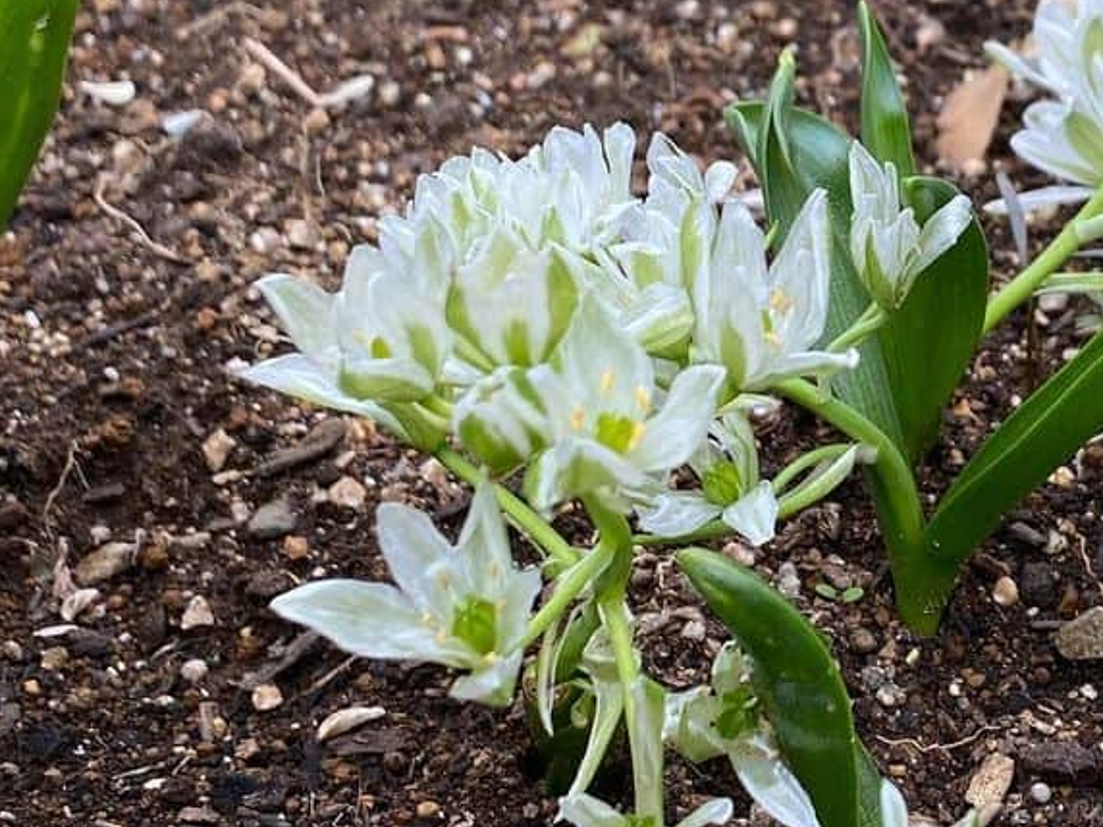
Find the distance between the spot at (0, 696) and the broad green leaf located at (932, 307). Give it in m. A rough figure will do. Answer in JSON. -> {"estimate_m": 0.17}
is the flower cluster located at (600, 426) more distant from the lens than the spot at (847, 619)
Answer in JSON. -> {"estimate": false}
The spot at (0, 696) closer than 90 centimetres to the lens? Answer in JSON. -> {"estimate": true}
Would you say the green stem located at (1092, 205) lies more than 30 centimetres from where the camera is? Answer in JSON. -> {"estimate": true}
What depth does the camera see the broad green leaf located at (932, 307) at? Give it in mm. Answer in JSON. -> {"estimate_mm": 509}
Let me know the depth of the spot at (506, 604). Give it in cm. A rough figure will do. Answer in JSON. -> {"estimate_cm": 44}
